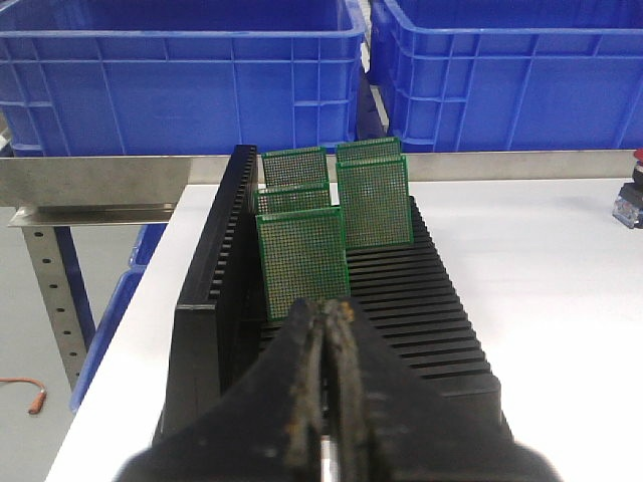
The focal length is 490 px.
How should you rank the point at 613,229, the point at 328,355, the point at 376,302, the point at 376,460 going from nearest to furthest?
the point at 376,460
the point at 328,355
the point at 376,302
the point at 613,229

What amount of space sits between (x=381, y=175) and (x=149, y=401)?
242mm

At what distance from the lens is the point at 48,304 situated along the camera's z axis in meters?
0.832

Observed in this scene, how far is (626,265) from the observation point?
455mm

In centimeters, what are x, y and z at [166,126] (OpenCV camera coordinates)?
(-18.2, -10.8, 57.6)

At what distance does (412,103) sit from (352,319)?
1.664 feet

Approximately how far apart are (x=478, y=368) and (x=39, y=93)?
525 mm

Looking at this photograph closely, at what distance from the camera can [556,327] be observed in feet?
1.241

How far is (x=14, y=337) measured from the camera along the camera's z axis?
1.464m

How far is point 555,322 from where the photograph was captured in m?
0.384

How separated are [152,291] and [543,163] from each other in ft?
1.590

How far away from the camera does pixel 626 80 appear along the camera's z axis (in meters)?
0.574

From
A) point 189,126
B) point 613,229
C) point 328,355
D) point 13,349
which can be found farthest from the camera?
point 13,349

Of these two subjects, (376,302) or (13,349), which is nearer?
(376,302)

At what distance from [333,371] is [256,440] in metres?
0.045

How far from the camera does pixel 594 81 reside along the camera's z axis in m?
0.573

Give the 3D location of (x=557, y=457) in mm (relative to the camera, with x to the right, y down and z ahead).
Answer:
(133, 135, 281)

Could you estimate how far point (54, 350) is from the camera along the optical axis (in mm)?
1415

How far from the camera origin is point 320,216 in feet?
1.116

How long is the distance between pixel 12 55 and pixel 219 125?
0.219 m

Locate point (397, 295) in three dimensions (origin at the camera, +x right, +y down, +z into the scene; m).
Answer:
(0.055, 0.056, 0.358)

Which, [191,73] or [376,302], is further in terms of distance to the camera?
[191,73]

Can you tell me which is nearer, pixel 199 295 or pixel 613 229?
pixel 199 295
